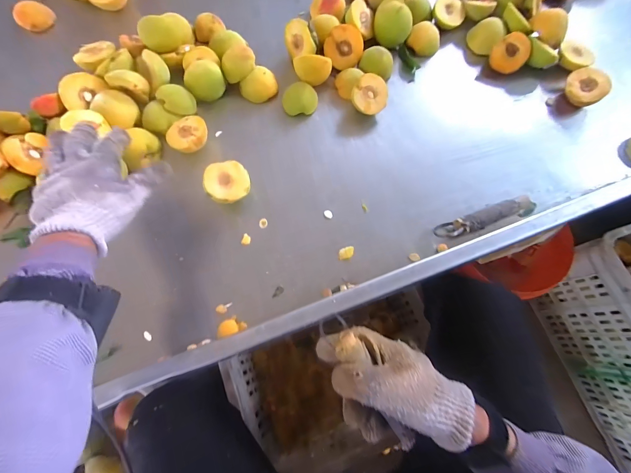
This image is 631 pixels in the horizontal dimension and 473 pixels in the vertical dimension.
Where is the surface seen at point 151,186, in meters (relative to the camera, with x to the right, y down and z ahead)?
(-0.190, -0.058, 0.351)

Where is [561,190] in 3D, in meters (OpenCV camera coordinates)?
(0.373, -0.070, 0.450)

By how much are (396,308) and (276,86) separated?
1.654 ft

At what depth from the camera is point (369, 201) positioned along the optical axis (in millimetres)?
450

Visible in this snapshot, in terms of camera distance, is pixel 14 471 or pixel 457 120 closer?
pixel 14 471

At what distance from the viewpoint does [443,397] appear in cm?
26.4

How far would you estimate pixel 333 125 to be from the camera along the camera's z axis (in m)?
0.491

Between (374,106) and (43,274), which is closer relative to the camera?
(43,274)

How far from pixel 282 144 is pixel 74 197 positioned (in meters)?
0.280

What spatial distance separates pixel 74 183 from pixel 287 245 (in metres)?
0.245

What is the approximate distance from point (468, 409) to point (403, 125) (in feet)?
1.321

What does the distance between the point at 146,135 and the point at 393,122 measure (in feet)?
1.264

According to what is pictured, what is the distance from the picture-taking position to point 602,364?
622 millimetres

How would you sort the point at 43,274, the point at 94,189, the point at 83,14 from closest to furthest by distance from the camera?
the point at 43,274 < the point at 94,189 < the point at 83,14

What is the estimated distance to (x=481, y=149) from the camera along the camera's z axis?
48.3 cm

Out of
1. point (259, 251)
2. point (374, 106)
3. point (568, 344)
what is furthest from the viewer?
point (568, 344)

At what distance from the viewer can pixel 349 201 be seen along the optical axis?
448mm

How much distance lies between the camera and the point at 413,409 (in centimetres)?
26.0

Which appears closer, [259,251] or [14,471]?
[14,471]

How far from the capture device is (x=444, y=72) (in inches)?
20.20

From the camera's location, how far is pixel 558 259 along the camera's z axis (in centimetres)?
55.7

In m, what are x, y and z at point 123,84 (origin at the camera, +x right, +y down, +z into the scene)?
(-0.293, -0.232, 0.462)

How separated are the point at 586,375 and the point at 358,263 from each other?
66.9 centimetres
